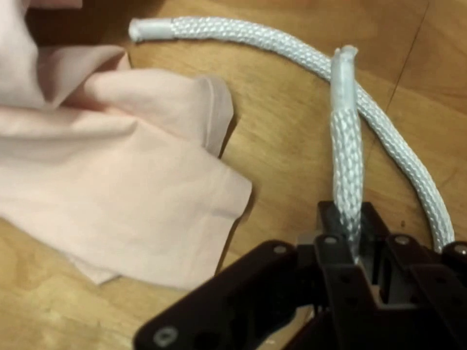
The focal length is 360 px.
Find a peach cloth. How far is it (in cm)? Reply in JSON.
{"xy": [139, 169], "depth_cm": 21.1}
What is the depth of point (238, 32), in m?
0.242
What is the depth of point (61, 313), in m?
0.233
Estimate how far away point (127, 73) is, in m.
0.204
